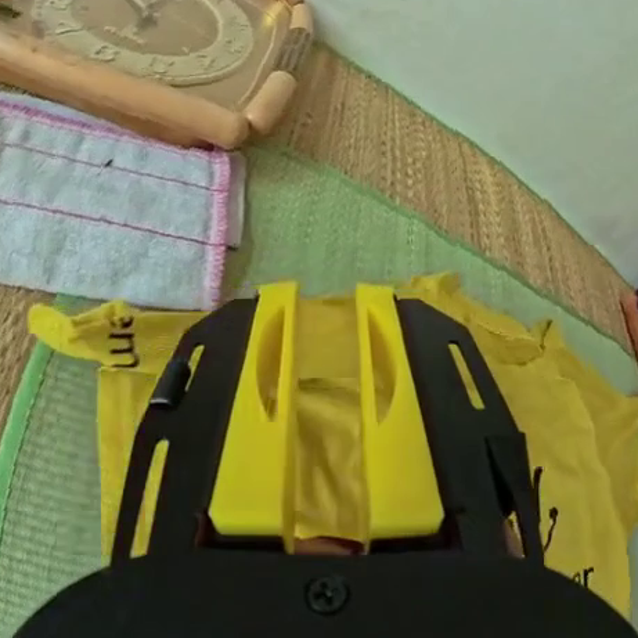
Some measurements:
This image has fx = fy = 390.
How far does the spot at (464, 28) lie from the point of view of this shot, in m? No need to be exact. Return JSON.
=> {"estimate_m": 0.69}
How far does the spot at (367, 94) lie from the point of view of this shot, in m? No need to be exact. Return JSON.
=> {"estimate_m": 0.79}
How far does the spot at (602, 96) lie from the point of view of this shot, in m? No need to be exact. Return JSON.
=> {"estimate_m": 0.75}
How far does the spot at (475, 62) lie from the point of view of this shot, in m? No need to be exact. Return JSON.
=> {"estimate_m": 0.77}
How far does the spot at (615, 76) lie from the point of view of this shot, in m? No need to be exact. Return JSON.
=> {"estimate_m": 0.69}
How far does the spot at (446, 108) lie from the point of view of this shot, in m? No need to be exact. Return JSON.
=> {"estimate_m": 0.90}
